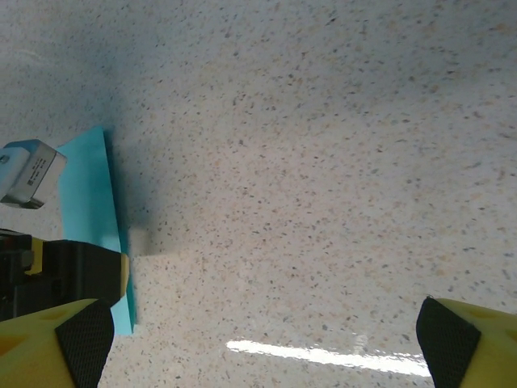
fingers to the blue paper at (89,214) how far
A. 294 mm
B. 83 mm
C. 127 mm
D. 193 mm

A

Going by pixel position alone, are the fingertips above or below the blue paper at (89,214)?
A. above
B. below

B

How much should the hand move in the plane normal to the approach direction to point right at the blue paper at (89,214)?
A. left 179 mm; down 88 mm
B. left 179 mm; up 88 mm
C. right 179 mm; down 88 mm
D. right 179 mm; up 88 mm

A

